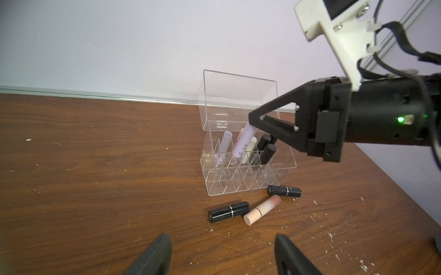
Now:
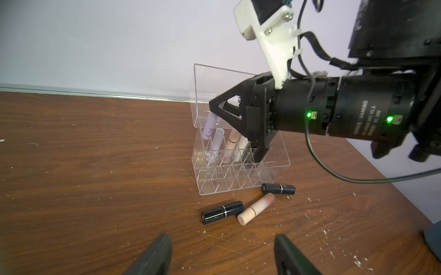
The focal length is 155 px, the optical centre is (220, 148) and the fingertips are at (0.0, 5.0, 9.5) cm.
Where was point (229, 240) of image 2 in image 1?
[235, 239]
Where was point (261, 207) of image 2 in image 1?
[267, 209]
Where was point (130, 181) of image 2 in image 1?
[142, 180]
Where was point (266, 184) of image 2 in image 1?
[272, 186]
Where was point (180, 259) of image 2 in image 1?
[188, 255]
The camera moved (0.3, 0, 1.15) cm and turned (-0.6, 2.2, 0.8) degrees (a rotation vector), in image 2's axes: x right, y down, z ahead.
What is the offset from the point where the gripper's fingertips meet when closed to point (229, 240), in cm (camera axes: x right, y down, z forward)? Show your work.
Match in image 1: (235, 239)
Lens distortion: small
Corrected for the turn = (235, 239) rotated by (0.6, -2.2, -0.8) degrees = (230, 236)
Shift in y = 236 - 240 = -4 px, too small to triangulate
Depth by eye ~ 25.7 cm
Right of the camera ~ 1.4 cm
Down from the camera ~ 14.1 cm
Offset = (right, down, depth) - fingertips = (1.4, 14.1, 25.7) - (0.0, 5.0, 9.5) = (1.4, 9.1, 16.2) cm
Would closing now pinch that exact spot? no
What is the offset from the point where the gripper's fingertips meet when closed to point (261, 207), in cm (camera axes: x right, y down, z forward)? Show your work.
Match in image 1: (267, 209)
Lens distortion: small
Corrected for the turn = (267, 209) rotated by (0.6, -2.2, -0.8) degrees = (261, 206)
Shift in y = 206 - 207 = -1 px, too small to triangulate
Depth by eye ~ 29.4 cm
Right of the camera ~ 7.8 cm
Down from the camera ~ 10.4 cm
Offset = (right, down, depth) - fingertips = (7.8, 10.4, 29.4) - (0.0, 5.0, 9.5) = (7.8, 5.4, 19.9) cm
Would closing now pinch that exact spot? no
